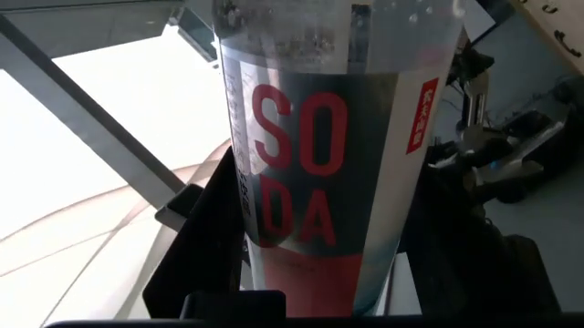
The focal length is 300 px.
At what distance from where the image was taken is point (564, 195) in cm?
131.1

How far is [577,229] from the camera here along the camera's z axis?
1.199m
